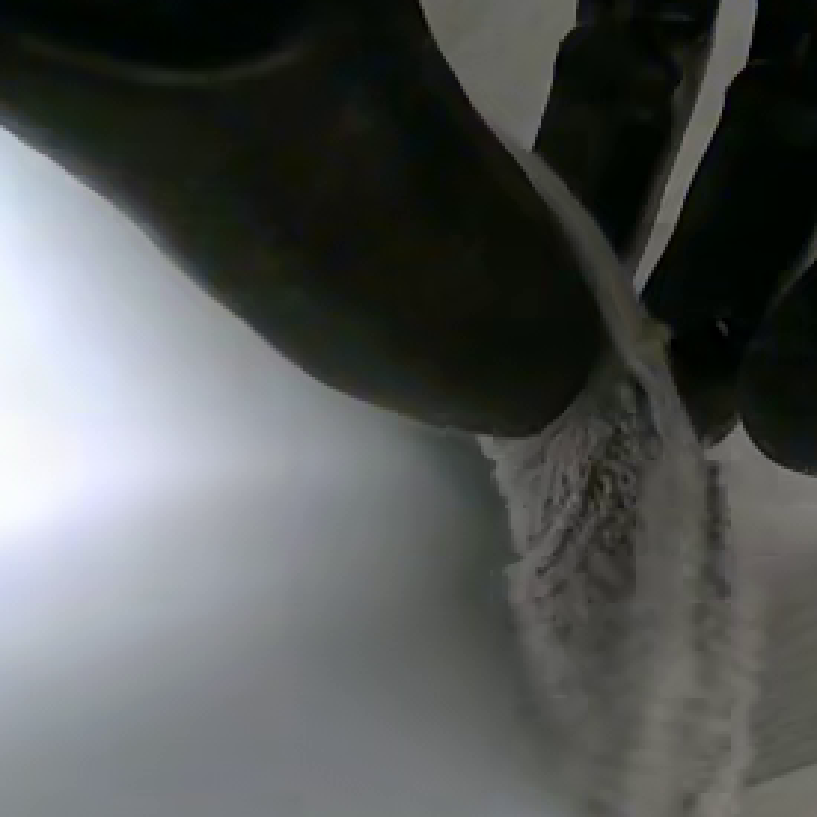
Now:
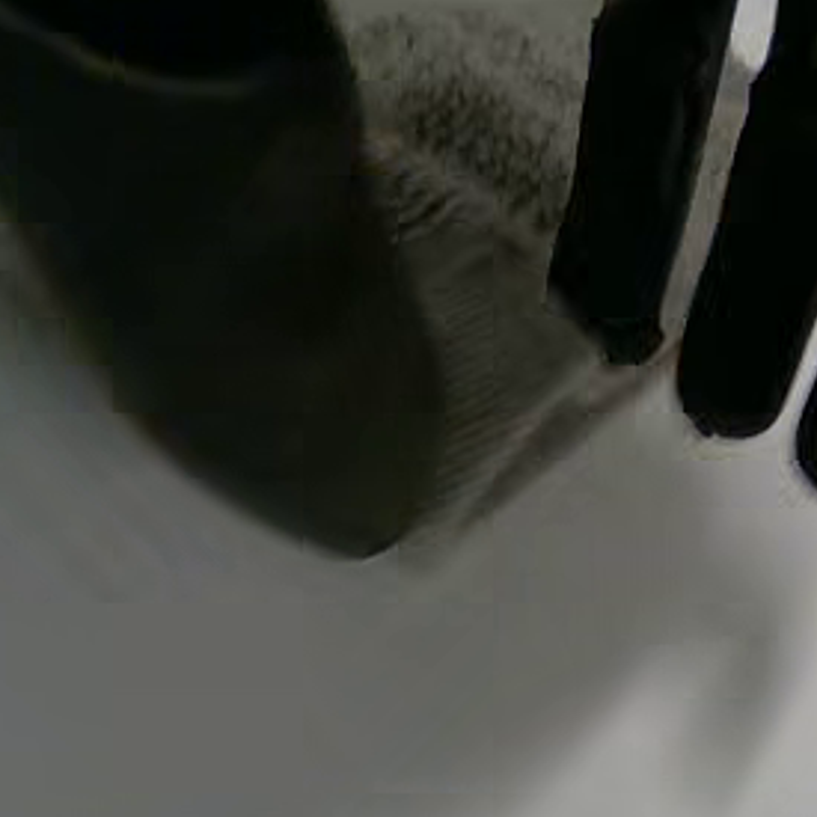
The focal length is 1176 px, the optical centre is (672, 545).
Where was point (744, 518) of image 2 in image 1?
out of view
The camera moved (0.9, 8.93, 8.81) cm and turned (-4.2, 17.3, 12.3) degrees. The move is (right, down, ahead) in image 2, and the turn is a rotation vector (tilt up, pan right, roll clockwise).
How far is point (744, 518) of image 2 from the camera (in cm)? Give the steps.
Match in image 1: out of view, so can't triangulate
Depth ≈ 20.4 cm
